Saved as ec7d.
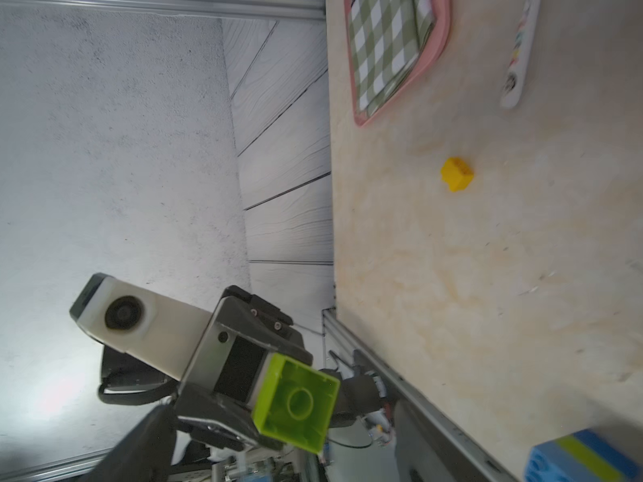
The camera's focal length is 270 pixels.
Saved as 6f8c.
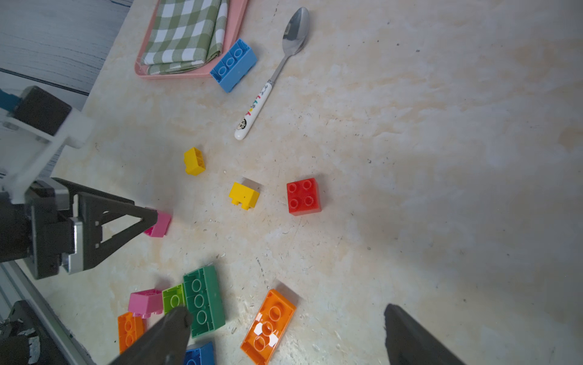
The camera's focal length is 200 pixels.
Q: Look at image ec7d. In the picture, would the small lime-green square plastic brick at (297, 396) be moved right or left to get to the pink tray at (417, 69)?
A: right
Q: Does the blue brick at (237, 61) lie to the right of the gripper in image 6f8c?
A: no
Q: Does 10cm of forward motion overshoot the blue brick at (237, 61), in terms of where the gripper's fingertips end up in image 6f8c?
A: no
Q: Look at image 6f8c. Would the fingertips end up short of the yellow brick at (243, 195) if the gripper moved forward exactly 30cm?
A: no
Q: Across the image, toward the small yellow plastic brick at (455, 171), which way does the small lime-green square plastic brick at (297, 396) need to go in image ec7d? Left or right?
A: right
